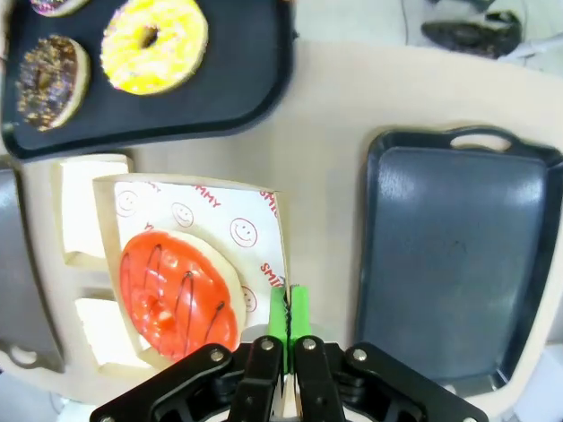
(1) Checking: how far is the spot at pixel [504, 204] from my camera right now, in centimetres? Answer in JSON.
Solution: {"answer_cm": 35.0}
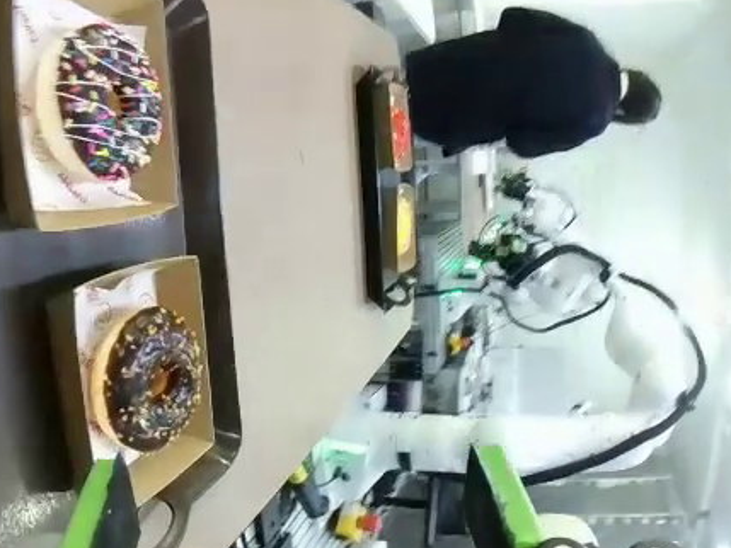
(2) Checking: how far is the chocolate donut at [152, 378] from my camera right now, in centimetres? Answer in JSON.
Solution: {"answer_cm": 36.9}
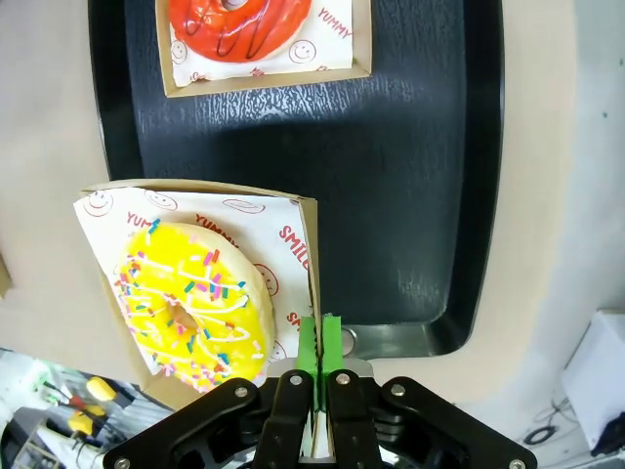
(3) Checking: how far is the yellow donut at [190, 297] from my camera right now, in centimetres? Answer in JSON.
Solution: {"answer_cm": 14.4}
